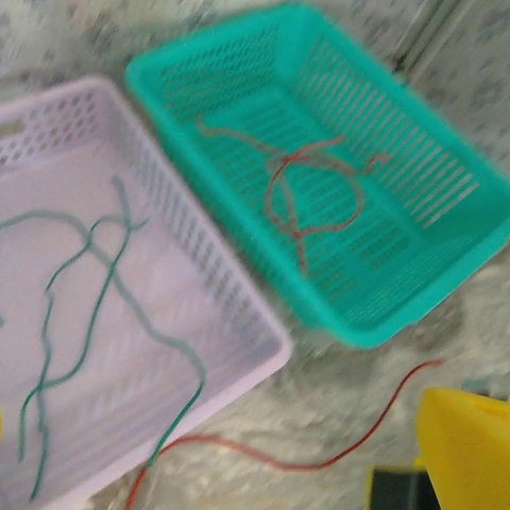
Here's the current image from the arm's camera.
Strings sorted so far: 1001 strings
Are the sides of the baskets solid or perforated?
Perforated
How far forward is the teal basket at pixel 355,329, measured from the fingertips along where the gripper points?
20.9 cm more.
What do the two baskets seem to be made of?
They seem to be made of molded plastic.
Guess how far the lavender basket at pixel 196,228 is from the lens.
About 38.1 cm.
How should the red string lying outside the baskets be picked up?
Pinch it gently near its middle and lift it slowly so it doesn't snag on anything.
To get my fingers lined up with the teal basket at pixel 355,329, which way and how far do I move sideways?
12.1 cm to the right.
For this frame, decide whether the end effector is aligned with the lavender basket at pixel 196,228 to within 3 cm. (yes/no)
no
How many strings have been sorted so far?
So far, 1001 strings have been sorted.
